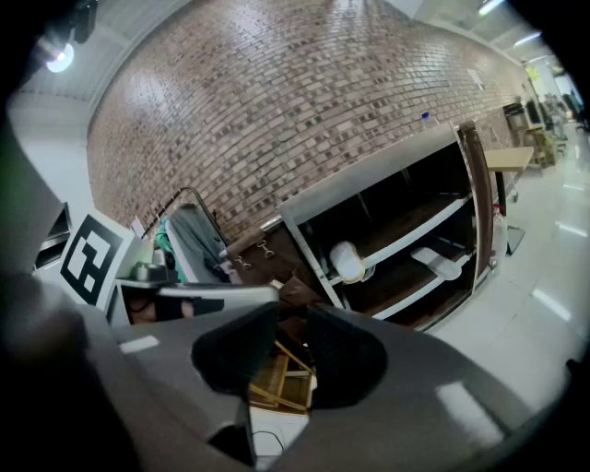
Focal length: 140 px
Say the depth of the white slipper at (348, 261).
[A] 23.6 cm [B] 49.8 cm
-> B
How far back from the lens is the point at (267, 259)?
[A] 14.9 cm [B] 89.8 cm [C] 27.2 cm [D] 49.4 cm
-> D
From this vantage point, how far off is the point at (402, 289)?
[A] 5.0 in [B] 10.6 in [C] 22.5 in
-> C
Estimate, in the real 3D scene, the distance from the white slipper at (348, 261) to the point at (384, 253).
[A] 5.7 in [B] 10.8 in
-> A
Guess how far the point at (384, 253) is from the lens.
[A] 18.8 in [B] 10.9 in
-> A
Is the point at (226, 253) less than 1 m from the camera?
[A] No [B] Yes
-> B
